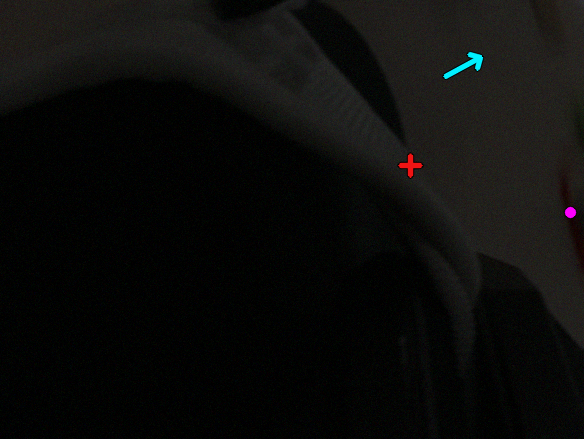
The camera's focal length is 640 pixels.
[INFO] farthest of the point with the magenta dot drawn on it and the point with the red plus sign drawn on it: the point with the magenta dot drawn on it
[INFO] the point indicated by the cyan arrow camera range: 0.44 m
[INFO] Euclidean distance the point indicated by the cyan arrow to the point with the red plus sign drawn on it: 0.41 m
